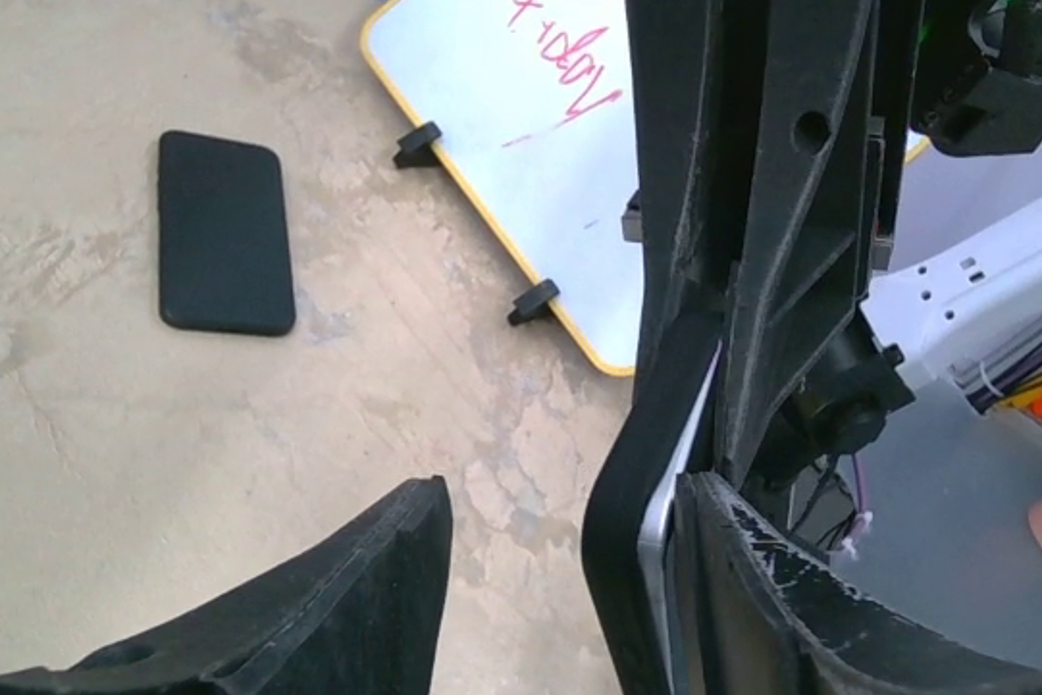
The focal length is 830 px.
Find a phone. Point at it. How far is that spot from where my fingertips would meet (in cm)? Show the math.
Where the fingertips would meet: at (564, 492), depth ≈ 14.8 cm
Phone: at (224, 228), depth ≈ 48.6 cm
Forward = object depth - fingertip depth = 48.6 - 14.8 = 33.8 cm
Right of the fingertips ≈ -21.8 cm
Down from the fingertips ≈ -9.8 cm
Distance = √(forward² + right² + down²) = √(33.8² + (-21.8)² + (-9.8)²) = 41.4 cm
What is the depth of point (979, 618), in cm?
64.9
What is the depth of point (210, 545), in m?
0.385
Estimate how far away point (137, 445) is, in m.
0.394
